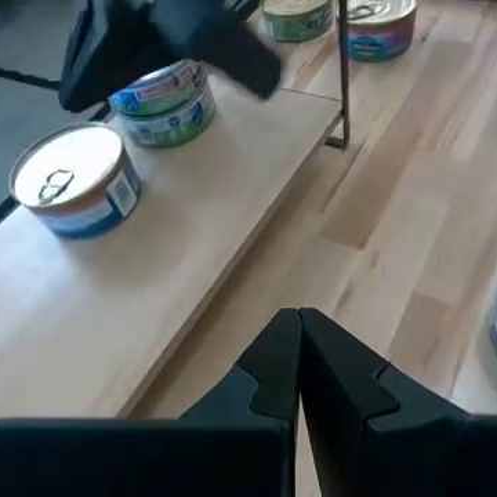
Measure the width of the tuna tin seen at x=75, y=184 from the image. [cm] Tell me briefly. It's about 7.6 cm across.
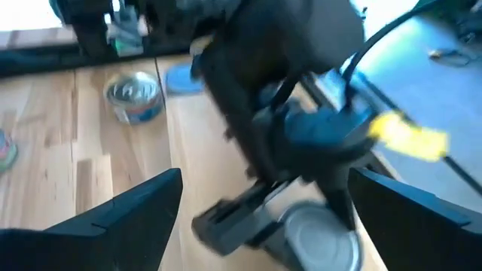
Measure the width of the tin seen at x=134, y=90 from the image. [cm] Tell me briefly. It's about 8.0 cm across.
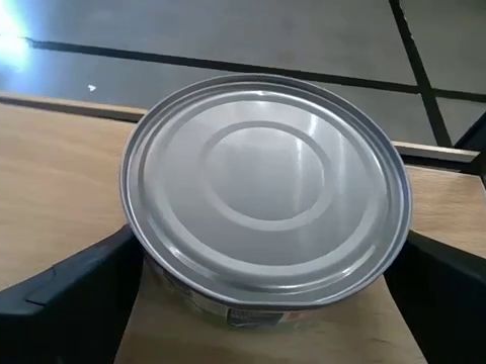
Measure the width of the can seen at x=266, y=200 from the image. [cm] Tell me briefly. It's about 8.0 cm across.
